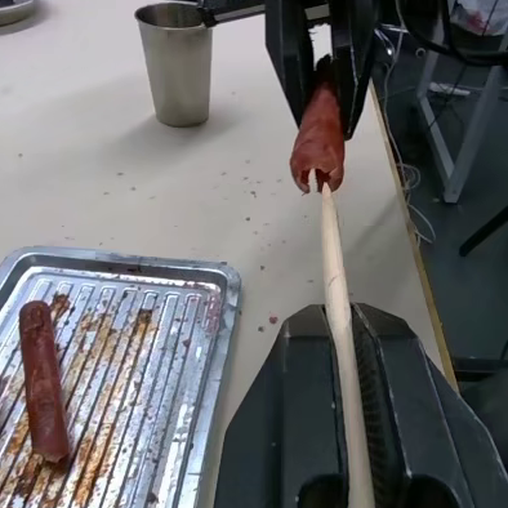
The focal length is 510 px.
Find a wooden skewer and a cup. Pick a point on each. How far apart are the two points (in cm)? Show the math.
Wooden skewer: pixel (333, 281), depth ~ 10.6 cm
Cup: pixel (174, 63), depth ~ 40.7 cm
Difference across the image ~ 20.9 cm
Depth difference = 40.7 - 10.6 = 30.1 cm
Straight-line distance = sqrt(difference across the image**2 + depth difference**2) = sqrt(20.9**2 + 30.1**2) = 36.6 cm
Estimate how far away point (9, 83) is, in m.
0.459
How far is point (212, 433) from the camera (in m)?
0.228
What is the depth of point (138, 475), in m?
0.215
